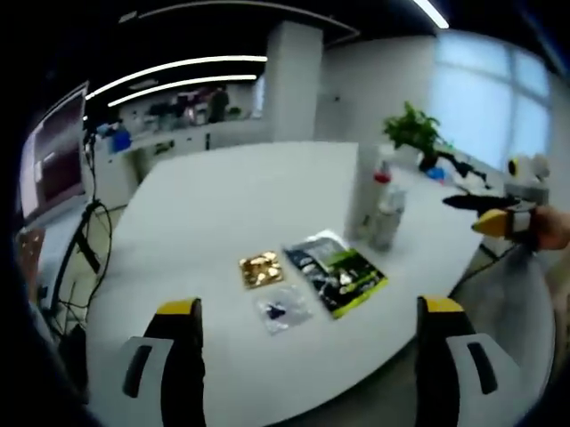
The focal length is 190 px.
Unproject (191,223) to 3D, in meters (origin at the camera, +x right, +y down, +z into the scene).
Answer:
(-0.249, 0.011, 0.368)

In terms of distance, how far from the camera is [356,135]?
8.982 ft

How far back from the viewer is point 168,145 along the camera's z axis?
2647mm

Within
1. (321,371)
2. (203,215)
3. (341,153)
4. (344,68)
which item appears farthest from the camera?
(344,68)

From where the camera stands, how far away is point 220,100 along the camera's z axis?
3455 mm

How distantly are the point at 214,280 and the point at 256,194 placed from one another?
29.4cm

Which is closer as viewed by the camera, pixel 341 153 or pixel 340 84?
pixel 341 153

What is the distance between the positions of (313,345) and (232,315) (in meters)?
0.111

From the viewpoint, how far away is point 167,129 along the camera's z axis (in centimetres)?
285.7

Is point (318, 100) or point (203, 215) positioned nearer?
point (203, 215)

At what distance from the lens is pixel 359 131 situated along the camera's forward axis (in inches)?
104.72

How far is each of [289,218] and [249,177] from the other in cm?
27.7

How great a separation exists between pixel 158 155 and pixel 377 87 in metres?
3.872

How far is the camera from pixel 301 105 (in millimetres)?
2523

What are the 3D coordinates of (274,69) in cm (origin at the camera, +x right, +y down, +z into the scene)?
(-40.9, -215.7, 208.2)

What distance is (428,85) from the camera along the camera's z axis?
58.42 inches

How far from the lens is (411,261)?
0.315 meters

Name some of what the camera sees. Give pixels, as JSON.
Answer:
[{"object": "clear packet", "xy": [282, 310]}]
